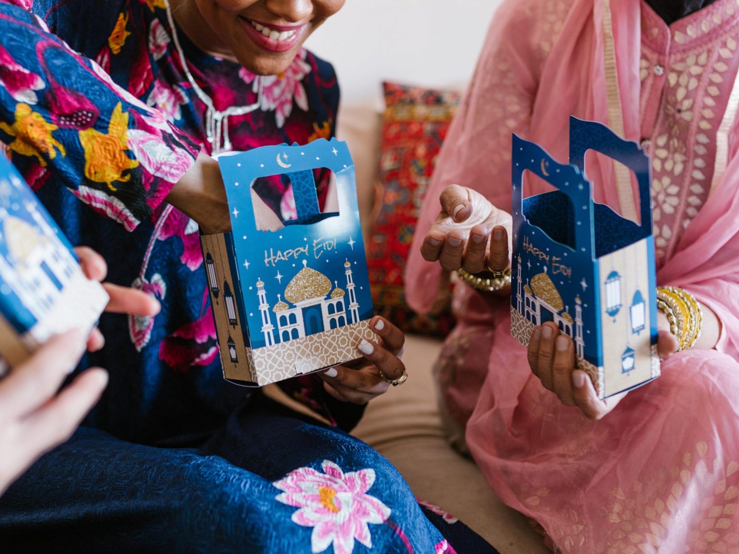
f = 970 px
In this picture, how far from the camera is the gold bangle seen at (691, 314)? Answer: In this image, the depth of the gold bangle seen at (691, 314) is roughly 73.2 centimetres.
